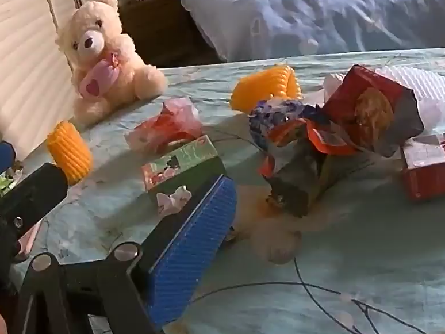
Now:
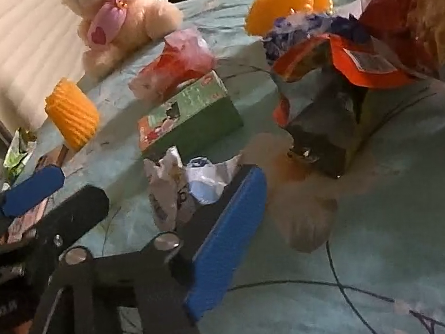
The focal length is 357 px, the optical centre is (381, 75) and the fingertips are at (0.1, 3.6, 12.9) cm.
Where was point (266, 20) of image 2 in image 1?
[249, 100]
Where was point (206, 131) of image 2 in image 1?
[200, 179]
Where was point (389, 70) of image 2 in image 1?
[342, 144]
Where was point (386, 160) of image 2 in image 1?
[337, 206]
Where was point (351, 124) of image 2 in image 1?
[314, 178]
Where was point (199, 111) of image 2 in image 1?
[196, 164]
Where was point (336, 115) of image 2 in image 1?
[304, 172]
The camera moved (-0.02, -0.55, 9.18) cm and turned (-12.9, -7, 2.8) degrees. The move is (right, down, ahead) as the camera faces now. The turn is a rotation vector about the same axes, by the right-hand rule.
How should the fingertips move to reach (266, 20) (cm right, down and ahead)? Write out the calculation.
Match in image 1: (249, 100)
Lens distortion: too large to triangulate
Estimated depth ≈ 31.4 cm
Right of the camera ≈ -10.6 cm
Down from the camera ≈ -5.0 cm
From the fingertips = (right, down, depth) − fingertips = (-10.6, -5.0, 31.4) − (0.1, 3.6, 12.9) = (-10.7, -8.6, 18.5) cm
Between the fingers? no
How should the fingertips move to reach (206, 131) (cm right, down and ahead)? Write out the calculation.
Match in image 1: (200, 179)
Lens distortion: too large to triangulate
Estimated depth ≈ 24.5 cm
Right of the camera ≈ -13.3 cm
Down from the camera ≈ 4.3 cm
From the fingertips = (right, down, depth) − fingertips = (-13.3, 4.3, 24.5) − (0.1, 3.6, 12.9) = (-13.4, 0.7, 11.6) cm
Between the fingers? no
